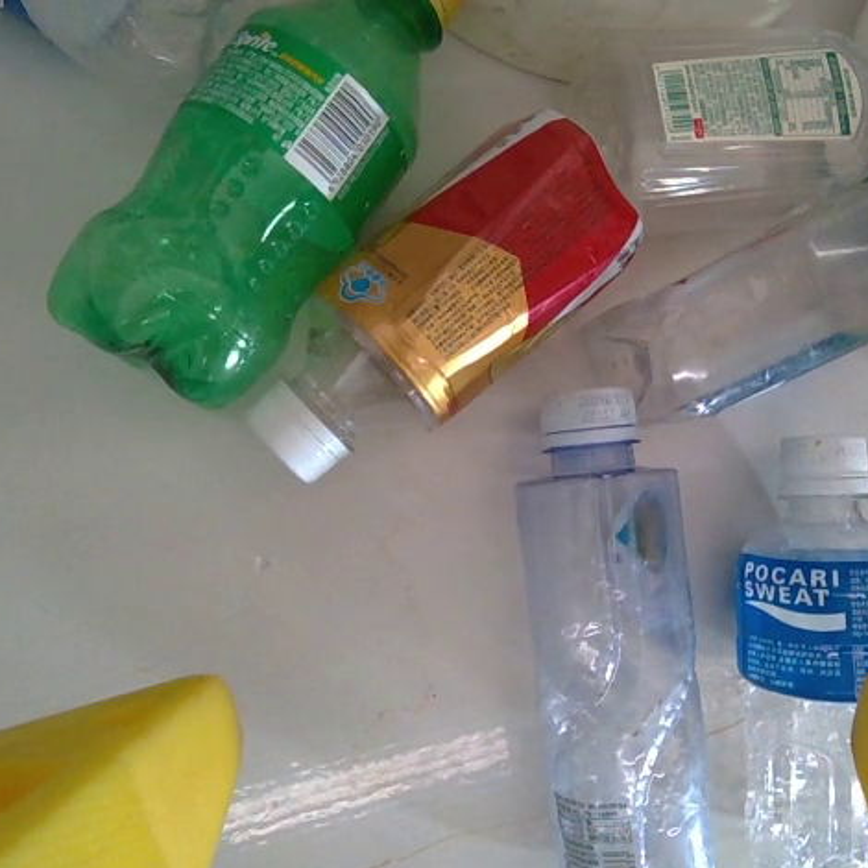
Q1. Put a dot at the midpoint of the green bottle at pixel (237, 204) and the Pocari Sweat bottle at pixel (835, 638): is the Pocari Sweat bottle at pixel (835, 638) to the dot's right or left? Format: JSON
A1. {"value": "right"}

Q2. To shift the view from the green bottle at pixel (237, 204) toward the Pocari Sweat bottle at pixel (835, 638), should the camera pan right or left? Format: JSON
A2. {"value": "right"}

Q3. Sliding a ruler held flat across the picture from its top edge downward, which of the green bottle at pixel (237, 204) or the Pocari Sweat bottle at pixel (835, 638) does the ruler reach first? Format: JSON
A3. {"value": "the green bottle"}

